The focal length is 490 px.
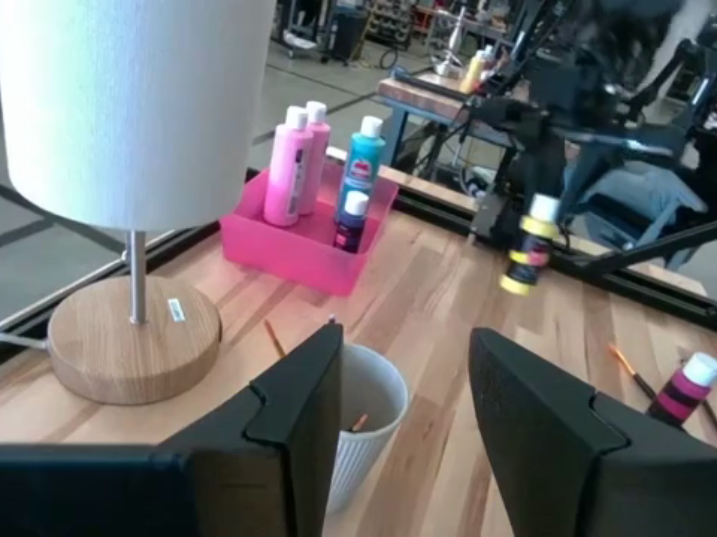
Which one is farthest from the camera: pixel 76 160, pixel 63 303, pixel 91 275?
pixel 91 275

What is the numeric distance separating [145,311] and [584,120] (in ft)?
1.39

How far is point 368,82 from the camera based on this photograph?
15.914 ft

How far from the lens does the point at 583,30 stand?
16.61 inches

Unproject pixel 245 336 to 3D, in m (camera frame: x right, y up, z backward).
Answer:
(-0.115, -0.069, -0.495)

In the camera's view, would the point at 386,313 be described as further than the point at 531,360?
Yes

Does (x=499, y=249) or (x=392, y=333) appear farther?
(x=499, y=249)

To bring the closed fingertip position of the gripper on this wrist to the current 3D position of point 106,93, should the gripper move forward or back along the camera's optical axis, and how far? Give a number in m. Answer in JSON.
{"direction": "forward", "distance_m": 0.151}

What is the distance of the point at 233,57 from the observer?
0.940 ft

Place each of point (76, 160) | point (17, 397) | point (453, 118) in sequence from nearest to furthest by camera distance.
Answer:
point (76, 160)
point (17, 397)
point (453, 118)

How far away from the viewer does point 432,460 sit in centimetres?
41.8

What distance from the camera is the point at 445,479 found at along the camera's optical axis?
1.327ft

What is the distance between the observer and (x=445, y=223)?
2.707ft

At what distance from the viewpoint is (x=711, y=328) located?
2.406 feet

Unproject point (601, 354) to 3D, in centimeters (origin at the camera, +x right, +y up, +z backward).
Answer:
(31.1, -11.0, -61.2)

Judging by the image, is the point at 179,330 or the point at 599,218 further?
the point at 599,218

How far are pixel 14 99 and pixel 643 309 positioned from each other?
0.81 metres

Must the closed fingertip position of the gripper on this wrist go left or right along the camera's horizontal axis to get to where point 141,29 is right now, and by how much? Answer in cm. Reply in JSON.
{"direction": "left", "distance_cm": 12.3}

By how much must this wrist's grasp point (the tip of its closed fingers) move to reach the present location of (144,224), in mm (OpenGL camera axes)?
(-145, 48, -194)

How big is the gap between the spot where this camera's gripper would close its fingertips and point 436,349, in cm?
44.9

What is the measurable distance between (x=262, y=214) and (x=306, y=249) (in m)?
0.17

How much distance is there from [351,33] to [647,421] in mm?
5415

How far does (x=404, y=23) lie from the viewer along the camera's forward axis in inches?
189.66

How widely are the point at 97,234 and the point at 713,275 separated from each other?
3.37m

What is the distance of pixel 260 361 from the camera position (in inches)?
18.49

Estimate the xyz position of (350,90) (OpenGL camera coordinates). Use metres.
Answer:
(-0.076, 1.679, -4.561)

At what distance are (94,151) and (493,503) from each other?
1.273 ft
